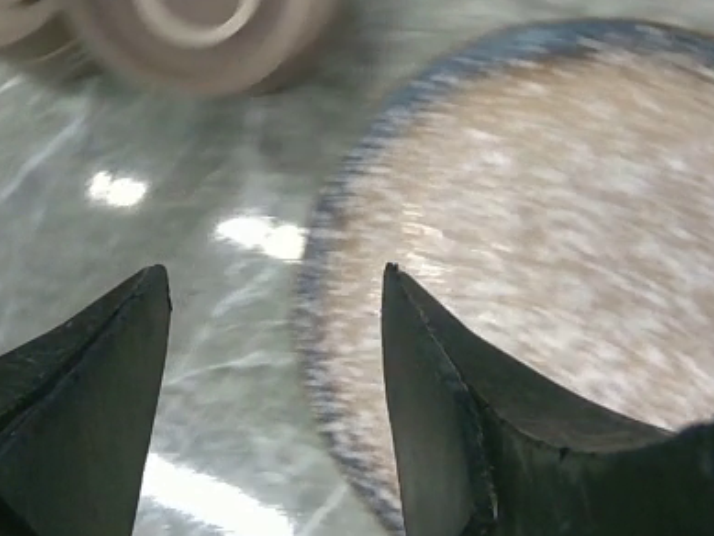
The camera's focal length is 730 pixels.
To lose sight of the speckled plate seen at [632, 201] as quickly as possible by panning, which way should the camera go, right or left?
left

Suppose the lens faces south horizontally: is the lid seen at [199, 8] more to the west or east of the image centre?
east

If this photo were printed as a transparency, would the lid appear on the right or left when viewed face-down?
right

